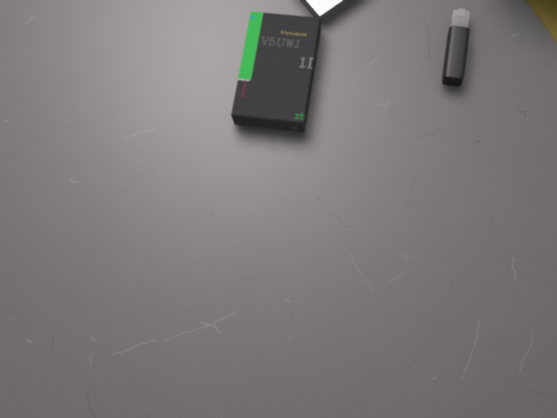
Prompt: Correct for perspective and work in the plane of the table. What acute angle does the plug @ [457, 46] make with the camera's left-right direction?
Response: 80°.

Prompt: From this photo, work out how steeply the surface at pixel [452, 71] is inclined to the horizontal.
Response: 5°.

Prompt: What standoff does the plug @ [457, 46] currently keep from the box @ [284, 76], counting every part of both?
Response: 3.5 inches.

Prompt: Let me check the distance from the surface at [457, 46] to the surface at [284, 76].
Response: 4.8 inches.

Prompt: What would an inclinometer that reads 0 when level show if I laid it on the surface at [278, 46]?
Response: 0°.

